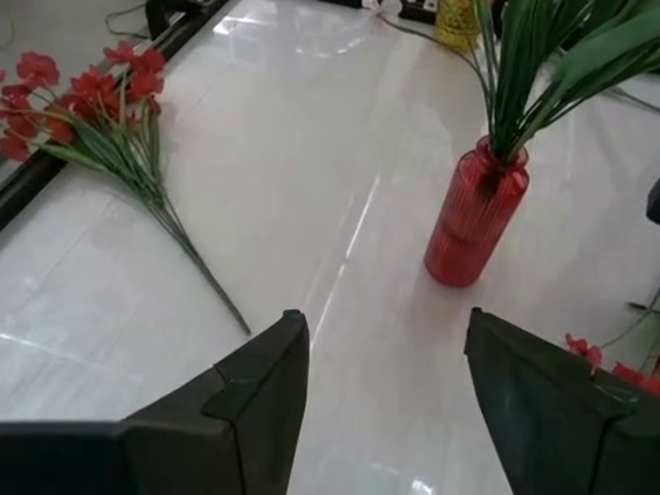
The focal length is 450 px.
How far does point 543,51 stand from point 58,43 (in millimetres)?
2477

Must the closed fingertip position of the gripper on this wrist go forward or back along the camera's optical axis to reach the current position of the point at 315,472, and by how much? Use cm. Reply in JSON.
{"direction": "forward", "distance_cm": 18.6}

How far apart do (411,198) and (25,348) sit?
34.9cm

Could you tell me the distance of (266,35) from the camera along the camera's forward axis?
0.613 metres

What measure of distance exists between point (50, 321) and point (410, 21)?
59.6 cm

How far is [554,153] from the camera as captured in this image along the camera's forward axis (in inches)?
19.45

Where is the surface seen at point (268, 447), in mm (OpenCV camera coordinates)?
(-10, 33, 73)

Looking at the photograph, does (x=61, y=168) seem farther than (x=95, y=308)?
Yes

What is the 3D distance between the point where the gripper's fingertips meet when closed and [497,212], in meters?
0.230

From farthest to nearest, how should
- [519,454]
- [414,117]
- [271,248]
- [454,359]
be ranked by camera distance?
1. [414,117]
2. [271,248]
3. [454,359]
4. [519,454]

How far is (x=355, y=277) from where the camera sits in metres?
0.387

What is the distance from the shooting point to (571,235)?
0.423m

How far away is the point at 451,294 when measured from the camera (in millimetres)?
379

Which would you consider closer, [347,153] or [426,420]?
[426,420]

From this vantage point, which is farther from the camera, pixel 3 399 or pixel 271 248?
pixel 271 248

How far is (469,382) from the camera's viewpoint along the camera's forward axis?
33.4cm

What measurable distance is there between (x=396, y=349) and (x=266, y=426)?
0.944 ft

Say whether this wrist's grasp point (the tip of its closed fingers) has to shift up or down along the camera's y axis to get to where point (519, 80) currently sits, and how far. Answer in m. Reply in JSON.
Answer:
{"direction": "up", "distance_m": 0.114}

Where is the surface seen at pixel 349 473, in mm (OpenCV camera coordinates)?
(14, 151, 295)

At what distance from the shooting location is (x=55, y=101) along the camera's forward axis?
448 mm

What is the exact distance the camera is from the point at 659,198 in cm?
30.1

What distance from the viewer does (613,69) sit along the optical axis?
20.3cm

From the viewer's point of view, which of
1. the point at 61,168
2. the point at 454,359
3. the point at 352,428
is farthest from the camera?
the point at 61,168

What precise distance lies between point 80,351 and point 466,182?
309 mm

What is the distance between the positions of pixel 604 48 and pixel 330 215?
0.270 meters

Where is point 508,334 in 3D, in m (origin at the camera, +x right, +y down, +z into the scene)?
(0.036, 0.018, 0.088)

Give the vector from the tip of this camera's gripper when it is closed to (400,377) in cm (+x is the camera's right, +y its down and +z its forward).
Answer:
(3.9, 7.9, 22.6)
